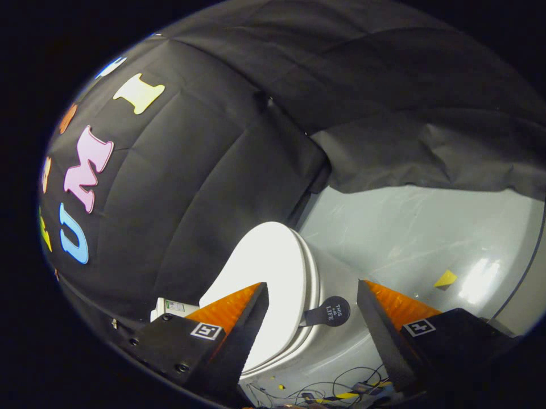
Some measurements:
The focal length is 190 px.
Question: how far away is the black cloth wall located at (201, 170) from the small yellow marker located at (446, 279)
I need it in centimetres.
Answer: approximately 82.0 cm

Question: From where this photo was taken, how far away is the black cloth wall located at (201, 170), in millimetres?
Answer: approximately 646 mm

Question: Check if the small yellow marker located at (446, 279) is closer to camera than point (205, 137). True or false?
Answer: true

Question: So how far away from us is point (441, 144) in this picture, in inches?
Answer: approximately 13.5 in

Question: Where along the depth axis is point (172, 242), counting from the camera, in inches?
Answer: approximately 26.4 in

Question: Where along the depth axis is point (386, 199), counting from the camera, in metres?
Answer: approximately 0.522 m

